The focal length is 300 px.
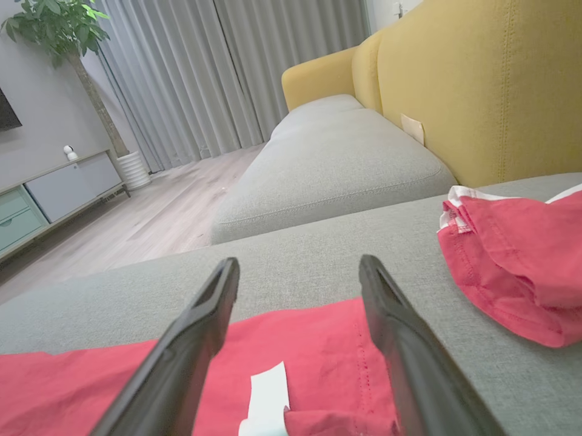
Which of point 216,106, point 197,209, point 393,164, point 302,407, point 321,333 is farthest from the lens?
point 216,106

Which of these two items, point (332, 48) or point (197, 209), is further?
point (332, 48)

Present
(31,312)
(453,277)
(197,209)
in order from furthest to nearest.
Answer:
(197,209)
(31,312)
(453,277)

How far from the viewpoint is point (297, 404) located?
163mm

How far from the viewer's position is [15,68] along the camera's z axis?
2.594 meters

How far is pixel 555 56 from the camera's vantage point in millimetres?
421

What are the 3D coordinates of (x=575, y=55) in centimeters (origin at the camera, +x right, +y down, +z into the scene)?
(40.3, -23.2, 41.5)

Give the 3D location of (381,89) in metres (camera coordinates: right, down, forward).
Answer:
(0.431, -0.612, 1.468)

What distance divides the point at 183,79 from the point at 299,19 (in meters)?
1.482

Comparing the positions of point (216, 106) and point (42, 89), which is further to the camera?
point (216, 106)

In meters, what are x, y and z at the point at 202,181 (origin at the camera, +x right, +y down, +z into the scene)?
(-0.801, -0.325, 2.761)

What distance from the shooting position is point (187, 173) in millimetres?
3398

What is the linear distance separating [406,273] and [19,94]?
11.571 ft

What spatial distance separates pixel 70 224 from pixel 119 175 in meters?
0.649

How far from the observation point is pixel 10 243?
1882 millimetres

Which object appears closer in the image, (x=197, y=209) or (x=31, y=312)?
(x=31, y=312)

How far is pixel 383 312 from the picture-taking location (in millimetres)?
81

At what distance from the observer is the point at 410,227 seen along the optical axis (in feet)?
1.131

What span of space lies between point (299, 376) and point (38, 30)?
3807mm

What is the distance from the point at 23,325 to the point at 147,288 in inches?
7.74

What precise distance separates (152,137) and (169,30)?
4.113 feet

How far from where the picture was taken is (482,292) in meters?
0.214

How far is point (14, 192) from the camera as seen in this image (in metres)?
1.987
